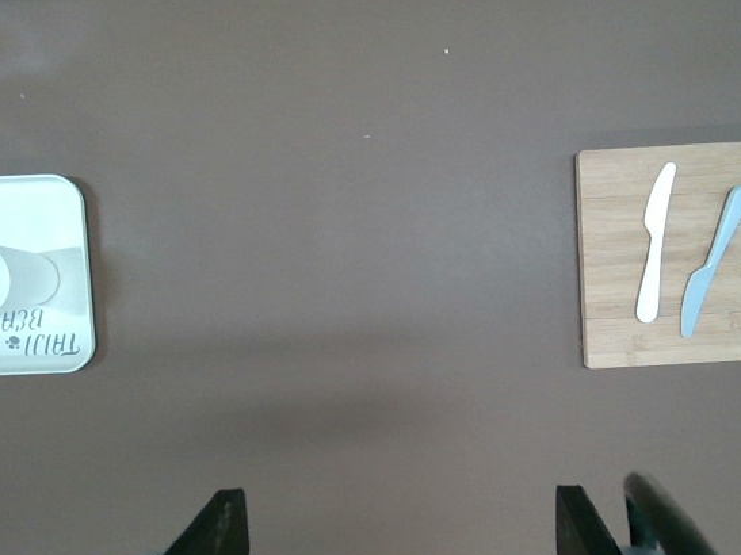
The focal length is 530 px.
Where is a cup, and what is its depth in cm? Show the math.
Position in the image: (27, 274)
Edges: (29, 252), (29, 307)
Size in the image = 307 - 252 = 55 px
Real size ≈ 5.9 cm
Depth = focal length · real size / size in the image = 530 · 5.9 / 55 = 56.9 cm
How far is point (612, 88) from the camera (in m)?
0.571
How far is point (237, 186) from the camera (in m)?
0.580
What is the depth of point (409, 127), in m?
0.575
